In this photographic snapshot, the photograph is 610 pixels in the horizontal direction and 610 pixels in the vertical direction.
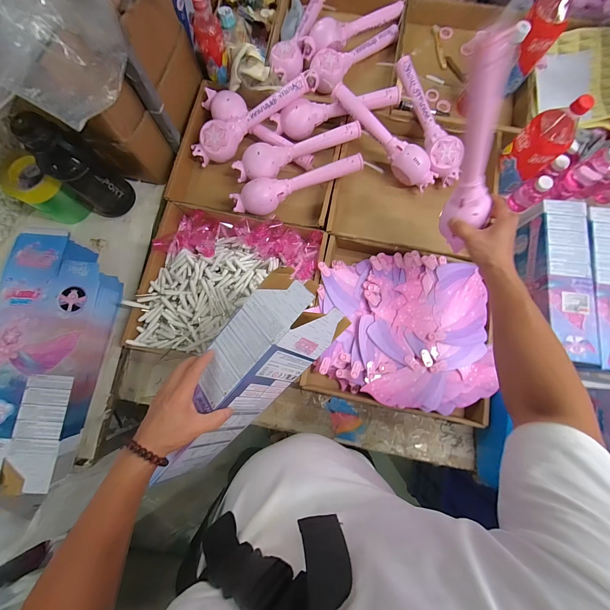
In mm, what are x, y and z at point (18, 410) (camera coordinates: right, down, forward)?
(-528, 194, 486)

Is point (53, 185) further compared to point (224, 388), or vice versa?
point (53, 185)

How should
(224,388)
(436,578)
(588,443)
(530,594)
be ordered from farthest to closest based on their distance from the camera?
(224,388)
(588,443)
(436,578)
(530,594)

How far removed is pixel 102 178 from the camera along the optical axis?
56.0 cm

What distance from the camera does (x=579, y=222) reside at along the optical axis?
0.549m

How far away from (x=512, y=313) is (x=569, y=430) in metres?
0.163

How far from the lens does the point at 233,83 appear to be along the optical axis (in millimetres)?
669

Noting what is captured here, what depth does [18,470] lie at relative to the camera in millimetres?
469

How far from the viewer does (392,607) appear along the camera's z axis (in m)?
0.160

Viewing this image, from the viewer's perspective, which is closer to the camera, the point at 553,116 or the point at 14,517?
the point at 553,116

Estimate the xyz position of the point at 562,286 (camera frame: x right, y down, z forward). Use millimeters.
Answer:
(516, -38, 528)

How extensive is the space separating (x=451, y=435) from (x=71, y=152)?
93.9 cm

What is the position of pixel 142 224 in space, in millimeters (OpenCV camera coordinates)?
(-405, -202, 657)

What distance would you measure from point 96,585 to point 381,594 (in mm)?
302

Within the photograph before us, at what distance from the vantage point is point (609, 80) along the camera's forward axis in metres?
0.682

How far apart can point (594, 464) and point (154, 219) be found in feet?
2.765

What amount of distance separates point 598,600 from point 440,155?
728 mm

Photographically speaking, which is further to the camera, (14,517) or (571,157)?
(14,517)

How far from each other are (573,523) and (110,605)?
441 millimetres

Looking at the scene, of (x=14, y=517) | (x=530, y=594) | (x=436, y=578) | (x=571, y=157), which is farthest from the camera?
(x=14, y=517)

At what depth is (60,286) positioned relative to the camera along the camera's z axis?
536mm

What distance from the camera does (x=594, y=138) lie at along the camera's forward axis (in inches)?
24.19

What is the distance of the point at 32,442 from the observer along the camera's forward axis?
478mm
